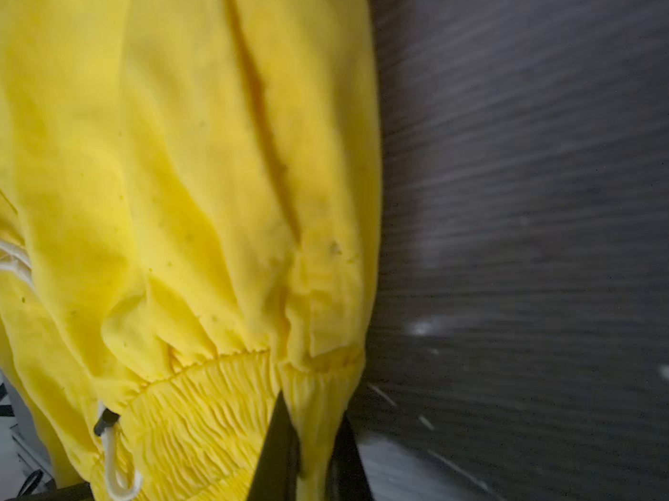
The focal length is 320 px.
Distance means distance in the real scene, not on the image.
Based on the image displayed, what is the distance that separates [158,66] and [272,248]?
0.051 meters

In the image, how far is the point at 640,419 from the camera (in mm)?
62

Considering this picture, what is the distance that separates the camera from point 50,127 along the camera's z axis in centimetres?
13.5

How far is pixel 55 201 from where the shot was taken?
147mm

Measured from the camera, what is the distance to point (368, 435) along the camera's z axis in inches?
3.96

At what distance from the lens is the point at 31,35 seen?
121mm

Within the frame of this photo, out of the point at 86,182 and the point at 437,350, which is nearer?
the point at 437,350

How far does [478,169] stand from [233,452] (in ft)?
0.416

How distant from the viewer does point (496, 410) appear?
77mm

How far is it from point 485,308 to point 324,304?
0.125 ft

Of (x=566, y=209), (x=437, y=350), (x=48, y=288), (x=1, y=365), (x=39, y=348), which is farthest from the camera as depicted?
(x=1, y=365)

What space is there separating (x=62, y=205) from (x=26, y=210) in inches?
0.87

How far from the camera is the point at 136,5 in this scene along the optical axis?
78mm

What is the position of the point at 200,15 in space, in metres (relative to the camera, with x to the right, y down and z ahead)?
(-0.029, -0.047, 0.066)

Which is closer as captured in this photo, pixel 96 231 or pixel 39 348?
pixel 96 231

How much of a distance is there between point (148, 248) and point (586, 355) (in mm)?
118

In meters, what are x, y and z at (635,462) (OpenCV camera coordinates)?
(0.059, 0.038, 0.065)

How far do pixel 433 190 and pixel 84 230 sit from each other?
0.509 ft

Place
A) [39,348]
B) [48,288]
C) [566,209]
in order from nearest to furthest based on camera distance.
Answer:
[566,209] → [48,288] → [39,348]

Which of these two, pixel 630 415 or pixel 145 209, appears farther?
pixel 145 209

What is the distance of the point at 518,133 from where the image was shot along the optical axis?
2.38 inches

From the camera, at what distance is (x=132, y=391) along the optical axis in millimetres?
149

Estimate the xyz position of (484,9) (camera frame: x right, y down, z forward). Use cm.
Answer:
(2.7, -4.1, 5.8)
